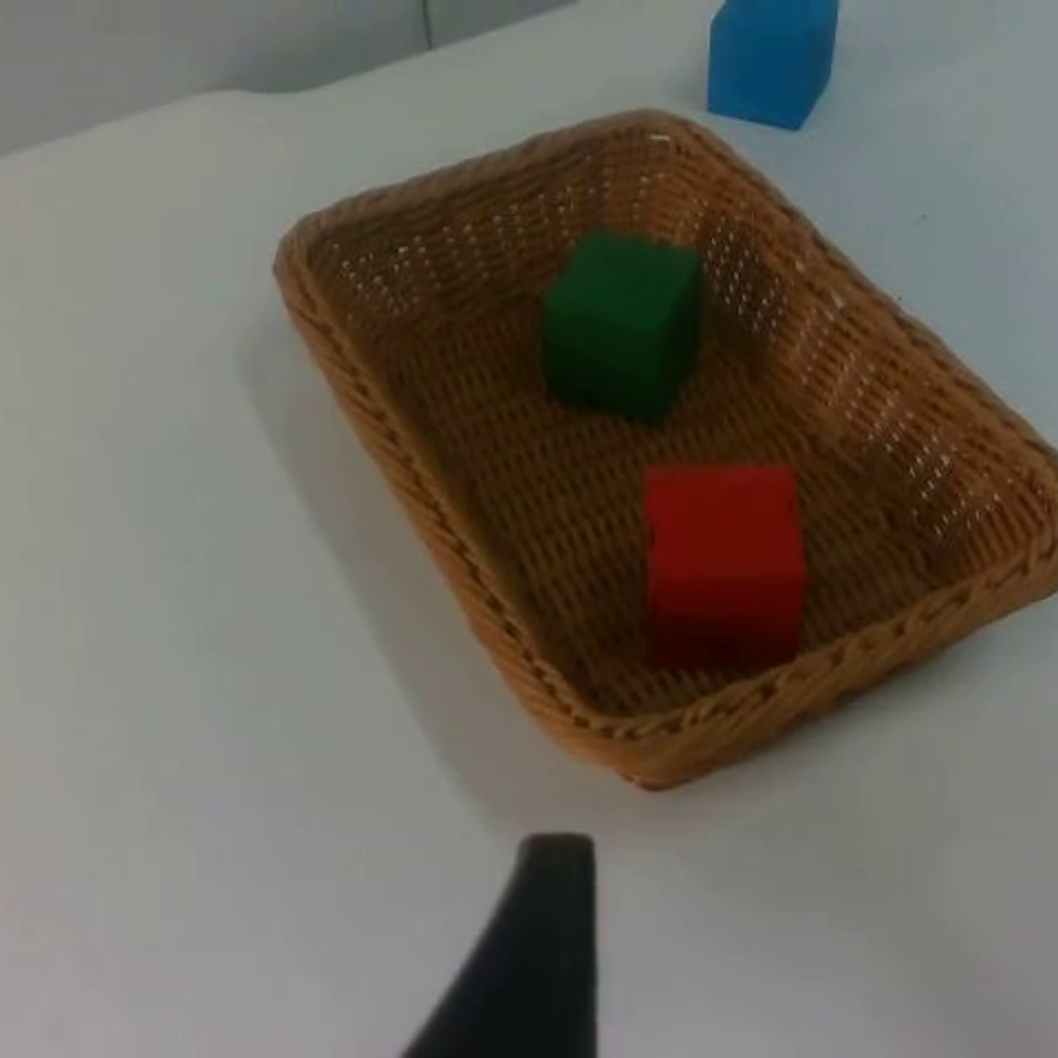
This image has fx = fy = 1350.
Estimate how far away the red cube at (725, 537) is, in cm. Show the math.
Physical size ≈ 6.6 cm
Edge pixels: (725, 468), (725, 666)
Size in pixels = 666 − 468 = 198 px
Depth = focal length × physical size ÷ size in pixels = 1350 × 6.6 ÷ 198 = 45.0 cm
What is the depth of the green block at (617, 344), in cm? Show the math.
Physical size ≈ 6.7 cm
Edge pixels: (605, 410), (637, 238)
Size in pixels = √((637 − 605)² + (410 − 238)²) = 175 px
Depth = focal length × physical size ÷ size in pixels = 1350 × 6.7 ÷ 175 = 51.7 cm
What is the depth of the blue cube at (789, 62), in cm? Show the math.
Physical size ≈ 6.3 cm
Edge pixels: (711, 59), (832, 65)
Size in pixels = √((832 − 711)² + (65 − 59)²) = 121 px
Depth = focal length × physical size ÷ size in pixels = 1350 × 6.3 ÷ 121 = 70.3 cm
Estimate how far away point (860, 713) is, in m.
0.459
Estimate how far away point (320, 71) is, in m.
0.751
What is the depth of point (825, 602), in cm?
47.5
